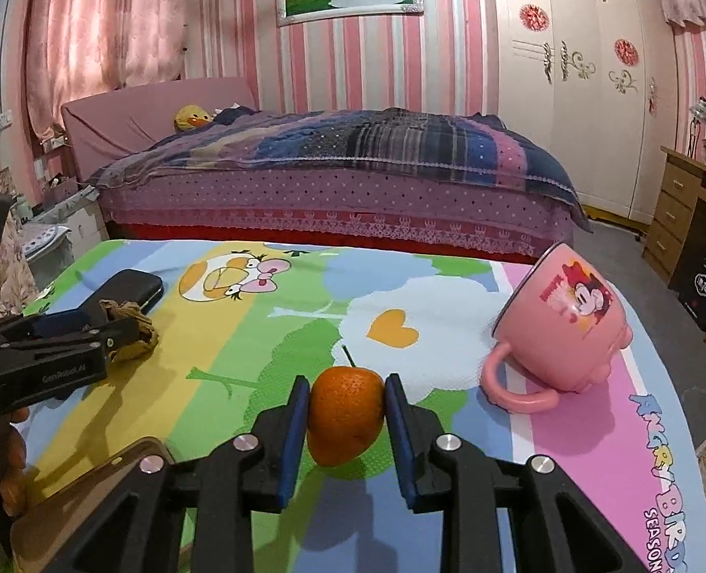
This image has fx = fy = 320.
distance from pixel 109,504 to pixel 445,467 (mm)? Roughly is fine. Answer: 78
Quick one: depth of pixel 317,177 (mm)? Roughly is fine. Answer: 922
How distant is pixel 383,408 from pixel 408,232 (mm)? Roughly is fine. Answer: 857
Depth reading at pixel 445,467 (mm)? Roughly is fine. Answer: 65
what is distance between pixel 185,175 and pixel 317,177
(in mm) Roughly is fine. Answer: 545
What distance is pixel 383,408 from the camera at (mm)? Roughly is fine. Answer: 110
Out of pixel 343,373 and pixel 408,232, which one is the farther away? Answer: pixel 408,232
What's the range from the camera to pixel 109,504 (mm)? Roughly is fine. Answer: 39
